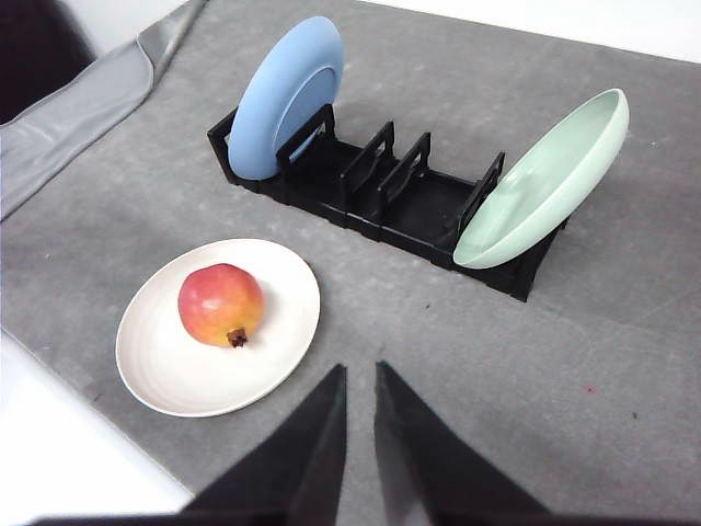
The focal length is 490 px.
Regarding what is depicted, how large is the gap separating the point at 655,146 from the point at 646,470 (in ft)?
1.28

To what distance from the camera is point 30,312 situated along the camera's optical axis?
55.4cm

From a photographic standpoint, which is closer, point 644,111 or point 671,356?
point 671,356

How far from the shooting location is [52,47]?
160.7 cm

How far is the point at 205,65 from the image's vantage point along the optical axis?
0.85 meters

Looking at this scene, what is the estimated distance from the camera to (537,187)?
1.683 ft

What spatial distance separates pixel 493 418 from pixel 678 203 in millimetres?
325

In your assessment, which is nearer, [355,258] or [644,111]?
[355,258]

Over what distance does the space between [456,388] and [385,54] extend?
57.5cm

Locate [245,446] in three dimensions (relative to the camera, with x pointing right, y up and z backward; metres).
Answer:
(-0.099, -0.161, -0.432)

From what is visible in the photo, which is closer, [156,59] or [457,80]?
[457,80]

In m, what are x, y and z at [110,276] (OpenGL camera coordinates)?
(-0.288, -0.017, -0.574)

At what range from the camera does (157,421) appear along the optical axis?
455mm

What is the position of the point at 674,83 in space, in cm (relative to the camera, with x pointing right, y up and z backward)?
(42.0, 23.8, -66.4)

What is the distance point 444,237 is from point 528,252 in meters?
0.12

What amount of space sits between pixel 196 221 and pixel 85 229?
0.472 feet

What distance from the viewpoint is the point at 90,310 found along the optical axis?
545mm

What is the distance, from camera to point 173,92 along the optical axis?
804 mm

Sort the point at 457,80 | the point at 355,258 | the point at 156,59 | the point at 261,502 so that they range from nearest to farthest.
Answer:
the point at 261,502 < the point at 355,258 < the point at 457,80 < the point at 156,59

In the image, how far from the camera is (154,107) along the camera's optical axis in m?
0.78

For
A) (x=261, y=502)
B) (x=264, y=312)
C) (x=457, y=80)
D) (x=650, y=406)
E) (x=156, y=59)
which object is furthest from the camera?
(x=156, y=59)

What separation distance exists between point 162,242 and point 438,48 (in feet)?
1.70

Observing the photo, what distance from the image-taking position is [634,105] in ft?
2.12
